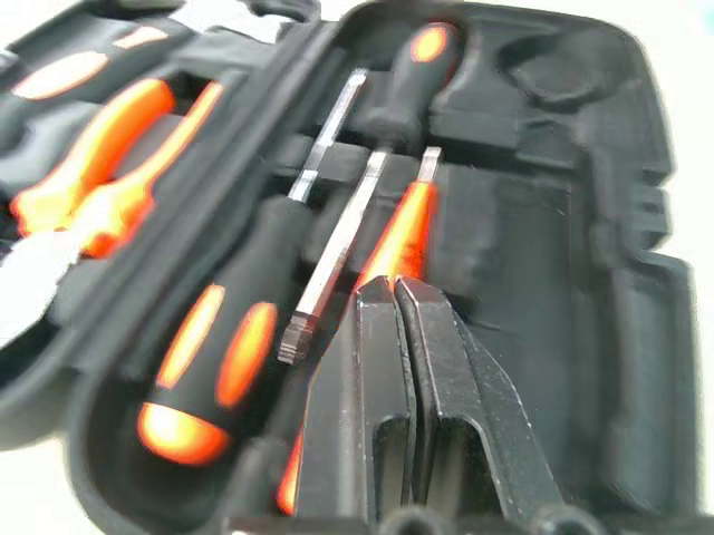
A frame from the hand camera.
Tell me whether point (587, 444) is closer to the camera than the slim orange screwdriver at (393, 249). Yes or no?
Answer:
yes
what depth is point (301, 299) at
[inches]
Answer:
around 5.1 inches
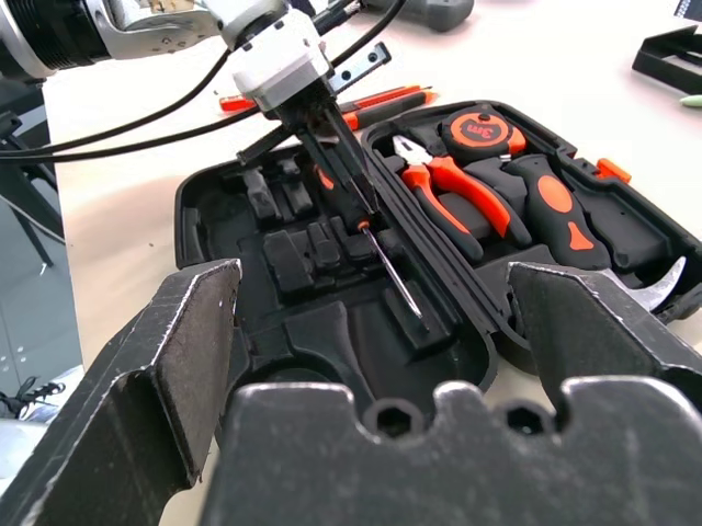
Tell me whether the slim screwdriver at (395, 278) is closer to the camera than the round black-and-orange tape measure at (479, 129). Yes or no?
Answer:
yes
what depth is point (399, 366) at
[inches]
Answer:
around 8.8 inches
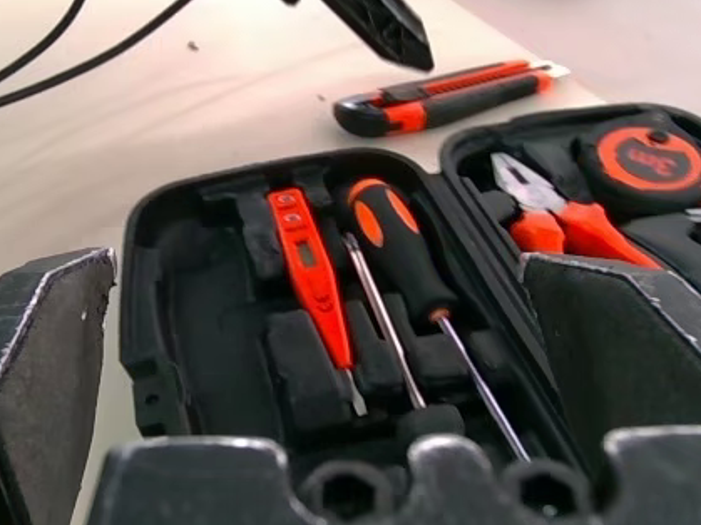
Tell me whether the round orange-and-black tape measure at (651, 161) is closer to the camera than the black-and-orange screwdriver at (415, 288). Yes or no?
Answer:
no
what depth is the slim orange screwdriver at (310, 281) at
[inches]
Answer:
around 10.4 inches
